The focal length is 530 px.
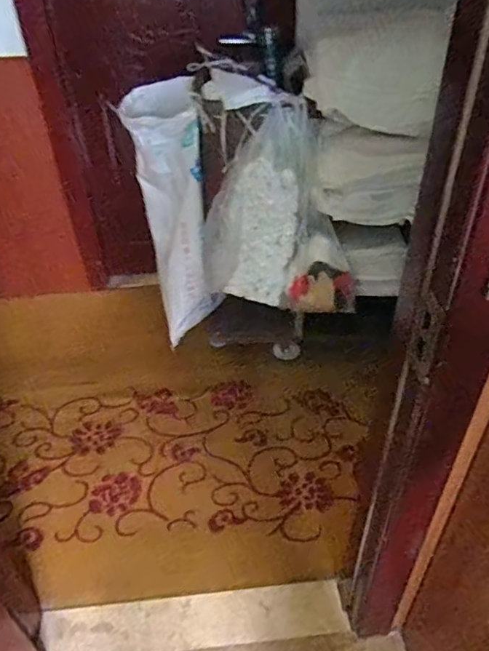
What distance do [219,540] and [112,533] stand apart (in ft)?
1.021

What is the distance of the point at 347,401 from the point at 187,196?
2.872ft

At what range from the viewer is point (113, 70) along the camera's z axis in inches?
74.76

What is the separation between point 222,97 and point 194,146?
17.5 cm

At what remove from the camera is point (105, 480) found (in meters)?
1.656

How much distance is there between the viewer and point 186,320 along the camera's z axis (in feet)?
6.006

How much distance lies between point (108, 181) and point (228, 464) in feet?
3.959

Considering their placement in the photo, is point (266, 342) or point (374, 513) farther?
point (266, 342)

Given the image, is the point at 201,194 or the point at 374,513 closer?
the point at 374,513

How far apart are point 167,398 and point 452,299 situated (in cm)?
133.0

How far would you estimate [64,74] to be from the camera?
1.886 metres

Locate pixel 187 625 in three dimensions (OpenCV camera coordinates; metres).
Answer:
(-0.143, 0.752, 1.312)

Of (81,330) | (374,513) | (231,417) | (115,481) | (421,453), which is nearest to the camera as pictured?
(421,453)

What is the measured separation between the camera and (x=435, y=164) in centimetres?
62.0

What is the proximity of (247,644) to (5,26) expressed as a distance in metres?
1.989

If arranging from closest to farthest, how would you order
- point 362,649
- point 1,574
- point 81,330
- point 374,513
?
point 374,513 → point 362,649 → point 1,574 → point 81,330

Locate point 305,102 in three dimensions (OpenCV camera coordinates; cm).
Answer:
(16.0, -57.9, 137.8)

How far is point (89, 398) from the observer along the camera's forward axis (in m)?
1.906

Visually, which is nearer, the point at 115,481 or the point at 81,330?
the point at 115,481

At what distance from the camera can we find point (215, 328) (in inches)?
77.94

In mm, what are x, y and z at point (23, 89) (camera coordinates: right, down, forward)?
(-783, -839, 1900)

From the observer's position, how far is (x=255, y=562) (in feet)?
4.915

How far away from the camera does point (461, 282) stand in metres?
0.637
